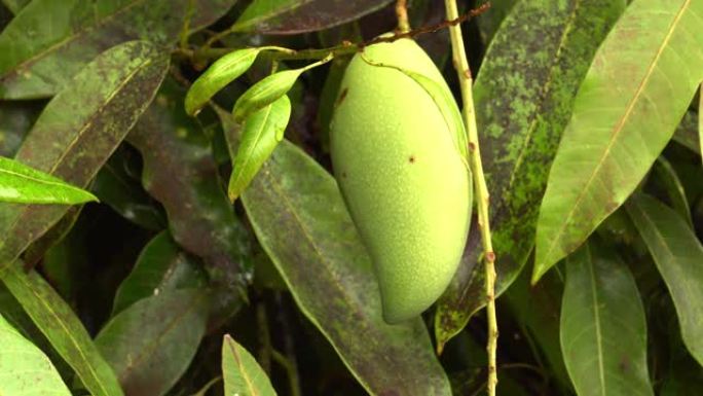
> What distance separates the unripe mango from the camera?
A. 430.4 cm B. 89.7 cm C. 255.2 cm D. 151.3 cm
B
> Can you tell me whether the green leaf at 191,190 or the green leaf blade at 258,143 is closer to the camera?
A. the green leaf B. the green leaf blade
B
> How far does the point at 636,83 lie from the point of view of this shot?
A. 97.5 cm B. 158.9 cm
A
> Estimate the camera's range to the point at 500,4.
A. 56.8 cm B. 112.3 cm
B
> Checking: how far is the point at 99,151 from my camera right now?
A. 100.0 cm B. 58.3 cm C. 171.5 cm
A
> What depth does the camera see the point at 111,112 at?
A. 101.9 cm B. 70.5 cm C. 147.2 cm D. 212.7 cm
A
